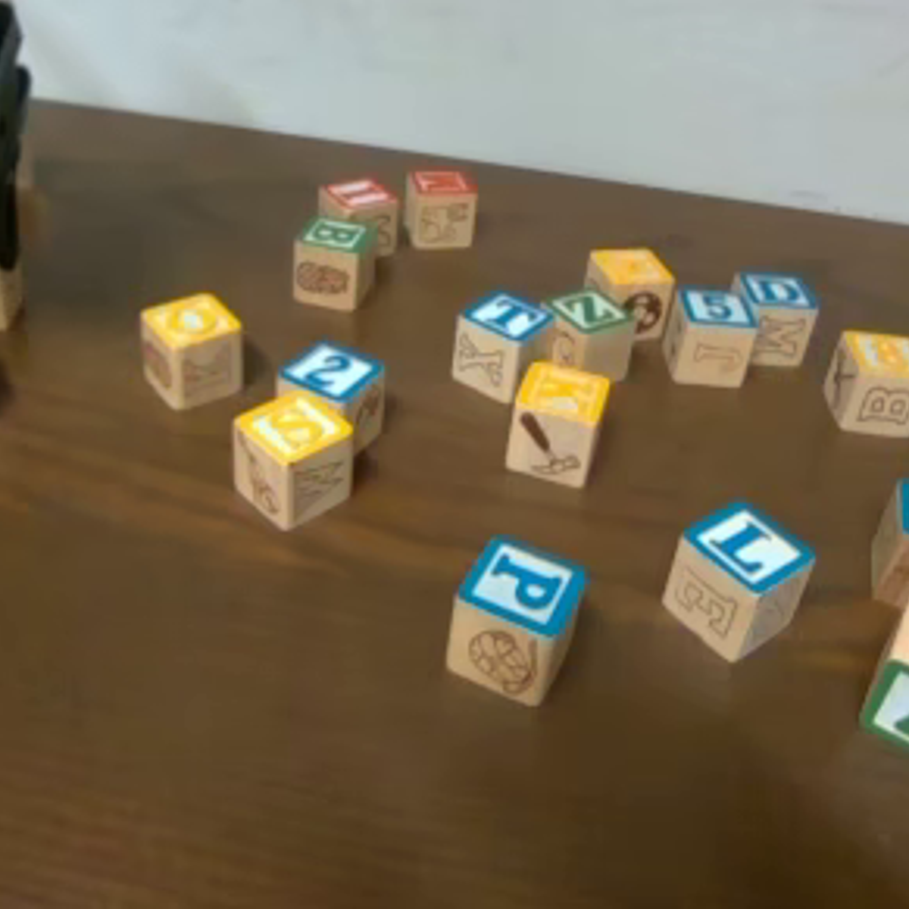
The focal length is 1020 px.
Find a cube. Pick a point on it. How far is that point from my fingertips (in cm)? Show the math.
Where the fingertips would meet: pixel (416, 714), depth ≈ 9.5 cm
Cube: pixel (513, 616), depth ≈ 27.9 cm
Ahead = object depth − fingertip depth = 27.9 − 9.5 = 18.4 cm
Right of the fingertips ≈ 2.6 cm
Down from the fingertips ≈ 4.1 cm
Straight-line distance = √(ahead² + right² + down²) = √(18.4² + 2.6² + 4.1²) = 19.0 cm
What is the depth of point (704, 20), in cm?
55.7
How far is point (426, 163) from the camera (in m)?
0.613
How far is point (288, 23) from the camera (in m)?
0.598
